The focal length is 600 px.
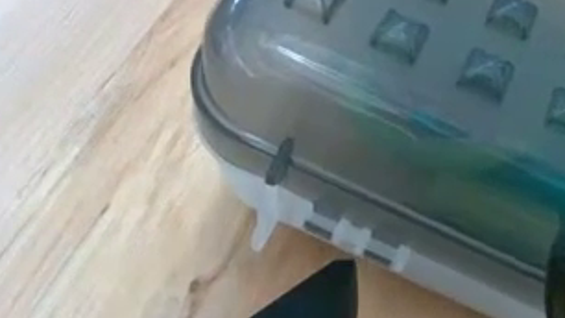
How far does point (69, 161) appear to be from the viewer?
0.548ft

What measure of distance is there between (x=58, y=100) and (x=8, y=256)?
0.04m

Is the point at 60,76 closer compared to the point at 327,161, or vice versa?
the point at 327,161

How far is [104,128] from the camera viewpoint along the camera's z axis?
0.17 m

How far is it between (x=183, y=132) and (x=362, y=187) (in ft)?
0.26

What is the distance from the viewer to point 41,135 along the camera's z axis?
170 mm

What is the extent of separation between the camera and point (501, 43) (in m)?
0.11

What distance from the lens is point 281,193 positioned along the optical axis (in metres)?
0.12

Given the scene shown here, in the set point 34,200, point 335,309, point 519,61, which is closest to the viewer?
point 335,309

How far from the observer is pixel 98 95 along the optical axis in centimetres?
17.8

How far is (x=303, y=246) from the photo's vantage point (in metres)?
0.16

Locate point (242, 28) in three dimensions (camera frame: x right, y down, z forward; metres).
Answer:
(-0.006, -0.022, 0.107)

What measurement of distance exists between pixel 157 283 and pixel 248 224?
26 mm

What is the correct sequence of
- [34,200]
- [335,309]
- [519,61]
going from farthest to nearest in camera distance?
[34,200] > [519,61] > [335,309]

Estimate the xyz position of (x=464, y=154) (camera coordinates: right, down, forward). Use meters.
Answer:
(0.031, -0.001, 0.097)

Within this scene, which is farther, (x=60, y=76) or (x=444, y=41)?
(x=60, y=76)

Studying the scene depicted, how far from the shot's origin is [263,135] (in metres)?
0.11

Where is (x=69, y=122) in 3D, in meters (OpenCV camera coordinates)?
(-0.055, -0.009, 0.173)

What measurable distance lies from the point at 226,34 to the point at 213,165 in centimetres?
6.4

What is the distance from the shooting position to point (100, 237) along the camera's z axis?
0.16m

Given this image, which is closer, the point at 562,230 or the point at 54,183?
the point at 562,230

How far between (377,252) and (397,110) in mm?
31
